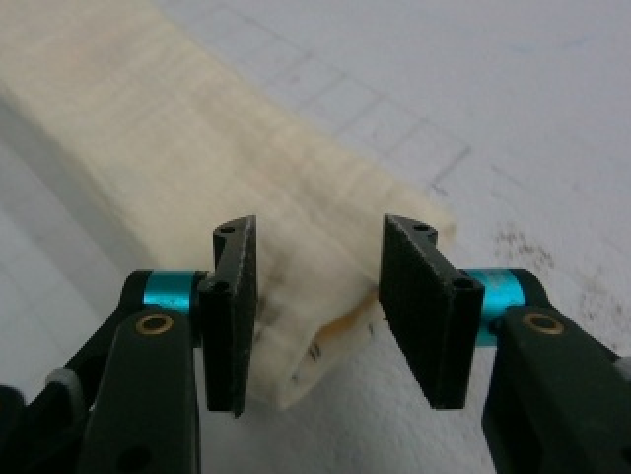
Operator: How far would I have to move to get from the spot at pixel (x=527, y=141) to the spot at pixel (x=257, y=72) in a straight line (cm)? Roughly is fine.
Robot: Estimated: 11 cm.
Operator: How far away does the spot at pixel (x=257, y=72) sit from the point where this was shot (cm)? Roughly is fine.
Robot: The depth is 18 cm.
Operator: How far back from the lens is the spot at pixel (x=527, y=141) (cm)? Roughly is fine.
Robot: About 16 cm from the camera.
